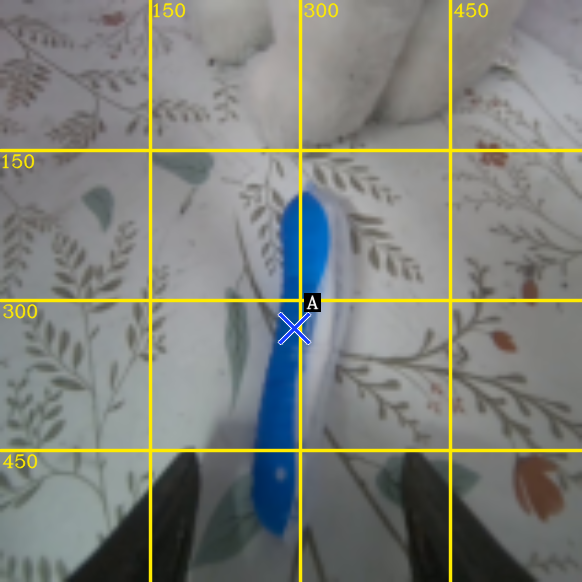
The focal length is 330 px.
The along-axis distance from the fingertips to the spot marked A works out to 2.2 centimetres.
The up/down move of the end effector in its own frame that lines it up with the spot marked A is 3.2 centimetres up.
